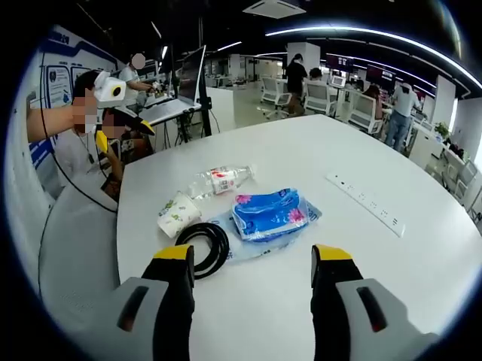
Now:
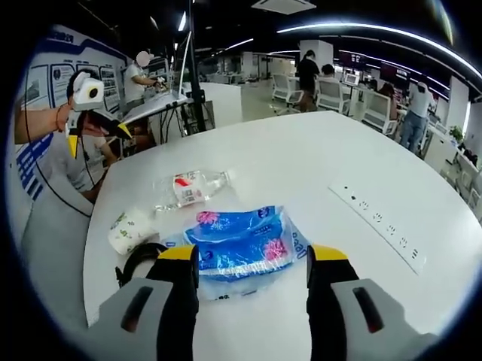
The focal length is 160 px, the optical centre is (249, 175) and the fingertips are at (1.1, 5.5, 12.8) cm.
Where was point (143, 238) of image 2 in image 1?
[191, 220]
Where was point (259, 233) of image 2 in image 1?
[285, 204]
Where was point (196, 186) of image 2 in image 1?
[230, 177]
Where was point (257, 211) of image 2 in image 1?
[278, 192]
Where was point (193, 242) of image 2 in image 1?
[240, 216]
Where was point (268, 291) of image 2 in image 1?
[295, 244]
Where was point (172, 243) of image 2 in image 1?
[216, 221]
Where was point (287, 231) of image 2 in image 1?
[303, 201]
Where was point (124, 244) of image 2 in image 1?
[174, 227]
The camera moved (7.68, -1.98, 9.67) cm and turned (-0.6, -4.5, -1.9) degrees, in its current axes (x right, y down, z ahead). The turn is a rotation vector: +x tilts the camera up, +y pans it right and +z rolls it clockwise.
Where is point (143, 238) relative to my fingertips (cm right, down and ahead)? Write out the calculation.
Same point in image 1: (191, 220)
Lens distortion: too large to triangulate
Depth by eye ≈ 19.7 cm
Right of the camera ≈ -16.9 cm
Down from the camera ≈ 10.0 cm
Offset = (right, down, depth) - fingertips = (-16.9, 10.0, 19.7) - (1.1, 5.5, 12.8) = (-18.0, 4.5, 6.9) cm
Between the fingers? no
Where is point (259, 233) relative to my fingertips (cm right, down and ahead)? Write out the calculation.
Same point in image 1: (285, 204)
Lens distortion: small
Without the rotation = (285, 204) rotated by (0.6, 4.5, 1.9) degrees = (297, 204)
Parallax in x = 297 - 259 = 38 px
Pixels from centre = 297 - 249 = 48 px
Depth = (focal length * move right - pixels from centre * move ahead) / parallax = (160 * 7.68 - 48 * 9.67) / 38 = (1228.8 - 464.16) / 38 = 764.64 / 38 = 20.1 cm
Right of the camera ≈ 1.3 cm
Down from the camera ≈ 7.8 cm
Offset = (right, down, depth) - fingertips = (1.3, 7.8, 20.1) - (1.1, 5.5, 12.8) = (0.2, 2.3, 7.3) cm
Between the fingers? no
